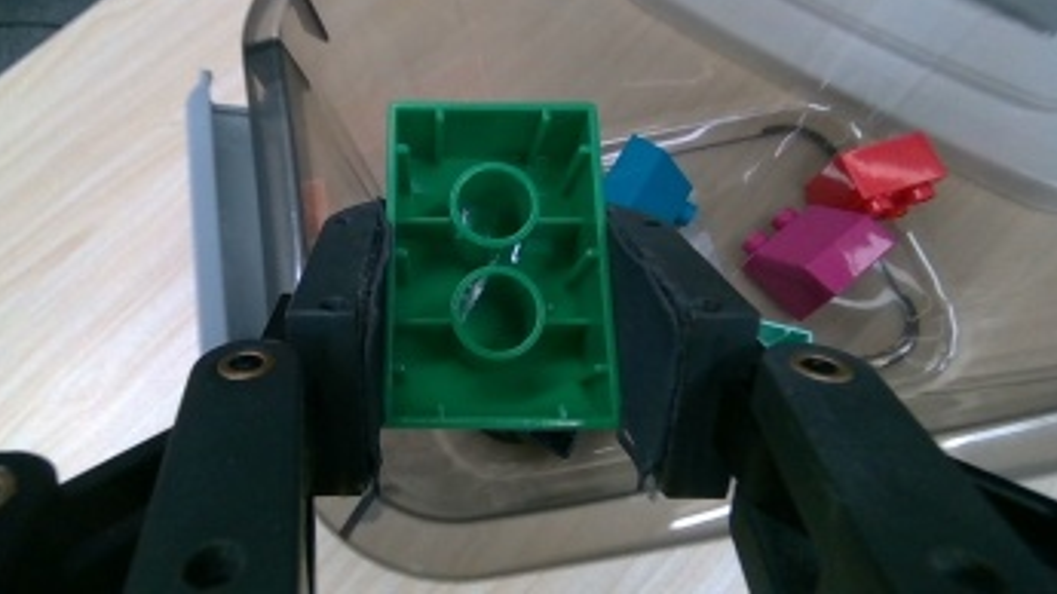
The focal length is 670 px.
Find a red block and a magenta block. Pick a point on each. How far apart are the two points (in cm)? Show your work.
Red block: at (880, 179), depth ≈ 23.5 cm
Magenta block: at (825, 246), depth ≈ 22.6 cm
Gap in the image plane ≈ 3.5 cm
Depth gap = 23.5 - 22.6 = 0.9 cm
Total distance = √(gap in the image plane² + depth gap²) = √(3.5² + 0.9²) = 3.6 cm
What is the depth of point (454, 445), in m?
0.245
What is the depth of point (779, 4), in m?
0.299
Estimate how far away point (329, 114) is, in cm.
20.3
